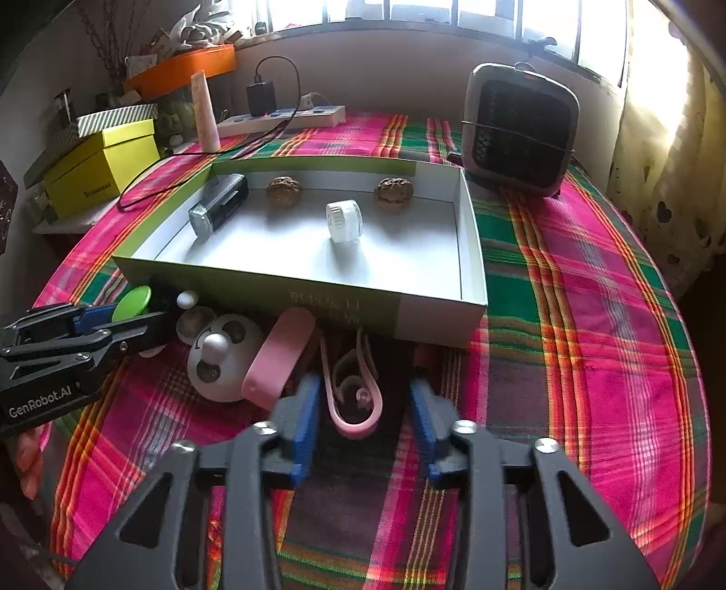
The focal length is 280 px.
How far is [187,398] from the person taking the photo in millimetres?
120

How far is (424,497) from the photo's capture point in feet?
0.305

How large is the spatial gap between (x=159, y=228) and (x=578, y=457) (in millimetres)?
328

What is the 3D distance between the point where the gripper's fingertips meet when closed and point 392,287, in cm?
5.9

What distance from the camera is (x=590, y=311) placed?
0.486ft

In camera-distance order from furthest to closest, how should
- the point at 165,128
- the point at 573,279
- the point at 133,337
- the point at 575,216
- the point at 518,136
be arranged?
the point at 165,128
the point at 575,216
the point at 518,136
the point at 573,279
the point at 133,337

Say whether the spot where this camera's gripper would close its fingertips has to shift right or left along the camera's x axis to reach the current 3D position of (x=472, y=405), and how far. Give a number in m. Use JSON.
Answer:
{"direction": "right", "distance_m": 0.051}

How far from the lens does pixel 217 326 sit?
12.3 cm

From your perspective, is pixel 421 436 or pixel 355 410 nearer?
pixel 421 436

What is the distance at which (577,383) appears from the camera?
0.118 meters

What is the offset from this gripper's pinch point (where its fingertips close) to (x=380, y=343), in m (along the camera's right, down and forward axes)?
(0.009, -0.017, 0.011)

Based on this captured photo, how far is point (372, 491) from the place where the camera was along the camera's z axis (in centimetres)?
9.6

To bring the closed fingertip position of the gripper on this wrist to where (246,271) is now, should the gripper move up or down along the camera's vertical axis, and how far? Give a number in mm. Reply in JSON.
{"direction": "up", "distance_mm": 51}

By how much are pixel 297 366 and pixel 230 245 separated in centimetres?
12.8

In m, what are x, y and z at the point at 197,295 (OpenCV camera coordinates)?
(-0.091, -0.005, 0.137)

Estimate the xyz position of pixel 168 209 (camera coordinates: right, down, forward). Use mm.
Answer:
(-167, -82, 190)

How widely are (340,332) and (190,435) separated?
95mm

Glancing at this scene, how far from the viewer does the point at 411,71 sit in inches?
16.49

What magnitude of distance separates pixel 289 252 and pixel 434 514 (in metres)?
0.174

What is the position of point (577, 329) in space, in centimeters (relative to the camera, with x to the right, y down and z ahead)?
(14.0, 1.6, 14.0)

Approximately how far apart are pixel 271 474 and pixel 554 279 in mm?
206

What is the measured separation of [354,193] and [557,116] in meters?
0.214

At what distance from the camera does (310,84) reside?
18.78 inches

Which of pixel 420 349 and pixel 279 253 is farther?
pixel 279 253

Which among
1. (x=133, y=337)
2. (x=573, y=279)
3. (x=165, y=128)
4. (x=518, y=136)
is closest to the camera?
(x=133, y=337)

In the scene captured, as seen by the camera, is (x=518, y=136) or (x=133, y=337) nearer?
(x=133, y=337)

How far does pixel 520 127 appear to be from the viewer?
19.2 cm
